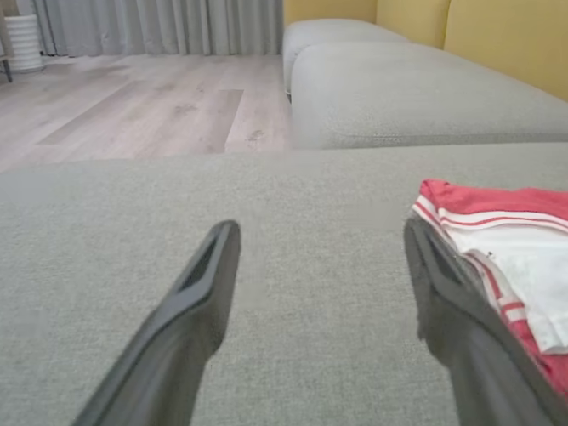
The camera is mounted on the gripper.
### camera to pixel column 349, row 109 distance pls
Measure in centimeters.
~75.0 cm.

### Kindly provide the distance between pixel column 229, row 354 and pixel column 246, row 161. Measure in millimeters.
~273 mm.

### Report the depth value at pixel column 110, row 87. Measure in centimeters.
~247.5 cm.

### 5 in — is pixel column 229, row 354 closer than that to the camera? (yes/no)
No.

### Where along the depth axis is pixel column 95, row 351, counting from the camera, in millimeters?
~230 mm.

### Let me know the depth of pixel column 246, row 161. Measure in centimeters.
~46.3 cm.

